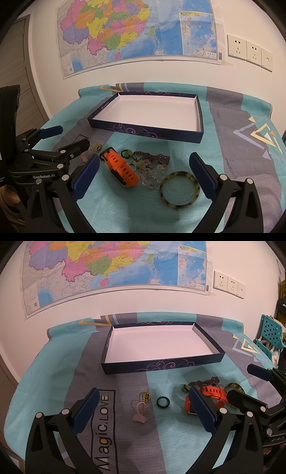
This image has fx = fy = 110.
### Does the orange watch seen at x=121, y=168 lie beyond 6cm of the camera? Reply YES or NO.
YES

### Along the viewing direction, how far away is pixel x=70, y=115? Round it. Tell me briefly.
The camera is 39cm from pixel x=70, y=115.

### Now determine: pixel x=159, y=159 or pixel x=150, y=31, which is farther from the camera? Tell me briefly.
Pixel x=150, y=31 lies farther out.

### Is it pixel x=107, y=139 or pixel x=70, y=94 that's closer to the camera? Tell me briefly.
The closer one is pixel x=107, y=139.

### What distance is there between pixel x=70, y=94 and the orange watch seen at x=121, y=168? Round it. Tell me briefly.
Straight line: 80cm.

### Compute the depth of pixel x=121, y=91 in camera coordinates. Round it. Tell me briefly.
Pixel x=121, y=91 sits about 49cm away.

### Pixel x=159, y=159 from pixel x=116, y=137, distance? Round it. Tell me briefly.
The distance is about 12cm.

### Distance between pixel x=150, y=31 and pixel x=121, y=91 please
Round it. Tell me briefly.
approx 30cm

